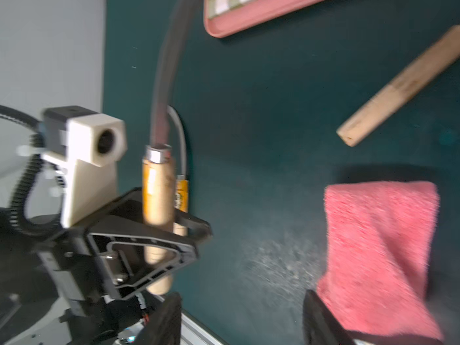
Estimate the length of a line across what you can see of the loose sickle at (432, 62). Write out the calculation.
Actual size ≈ 2.5 cm
Edges: (424, 51), (441, 72)
Apparent size = √((441 - 424)² + (72 - 51)²) = 27 px
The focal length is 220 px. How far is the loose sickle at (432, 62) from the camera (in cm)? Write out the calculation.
Distance from the camera = focal length × actual size / apparent size = 220 × 2.5 / 27 = 20.4 cm
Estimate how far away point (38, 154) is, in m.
0.169
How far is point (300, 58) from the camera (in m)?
0.296
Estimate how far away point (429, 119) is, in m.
0.221
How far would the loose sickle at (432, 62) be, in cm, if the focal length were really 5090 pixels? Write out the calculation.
Distance from the camera = focal length × actual size / apparent size = 5090 × 2.5 / 27 = 471.3 cm
